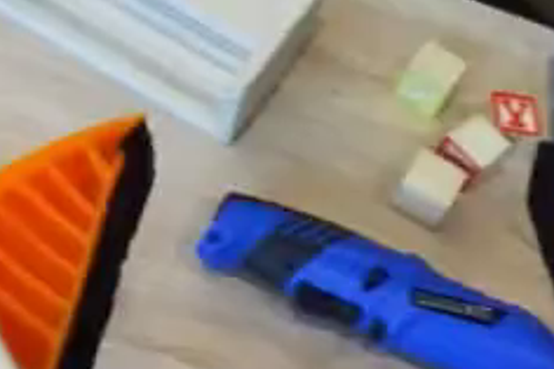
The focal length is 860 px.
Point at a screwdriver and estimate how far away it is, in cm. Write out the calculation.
Pixel: (384, 300)
Endpoints: (371, 344), (413, 255)
Apparent size = sqrt((413 - 371)^2 + (344 - 255)^2) = 98 px
True size: about 4.9 cm
Distance from the camera = focal length * true size / apparent size = 860 * 4.9 / 98 = 43.0 cm
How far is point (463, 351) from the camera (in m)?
0.420
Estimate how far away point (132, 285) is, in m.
0.440
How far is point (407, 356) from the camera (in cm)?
43.5
